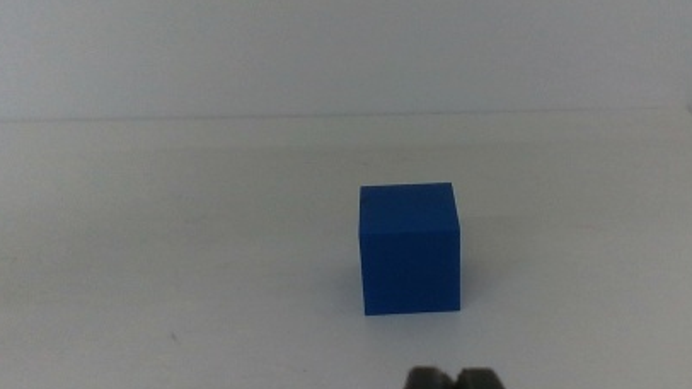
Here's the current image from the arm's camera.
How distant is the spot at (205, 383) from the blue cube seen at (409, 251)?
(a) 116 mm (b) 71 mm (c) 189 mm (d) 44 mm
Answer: (a) 116 mm
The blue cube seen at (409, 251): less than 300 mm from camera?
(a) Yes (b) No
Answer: (b) No
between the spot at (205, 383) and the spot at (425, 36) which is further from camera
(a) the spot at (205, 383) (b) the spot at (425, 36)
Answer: (b) the spot at (425, 36)
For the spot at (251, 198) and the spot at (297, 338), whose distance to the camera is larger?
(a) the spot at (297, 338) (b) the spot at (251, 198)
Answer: (b) the spot at (251, 198)
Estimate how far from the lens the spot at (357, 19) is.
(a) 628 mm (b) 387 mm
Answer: (a) 628 mm
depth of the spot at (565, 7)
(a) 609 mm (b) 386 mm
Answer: (a) 609 mm
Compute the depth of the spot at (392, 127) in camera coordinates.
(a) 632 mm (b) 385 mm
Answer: (a) 632 mm
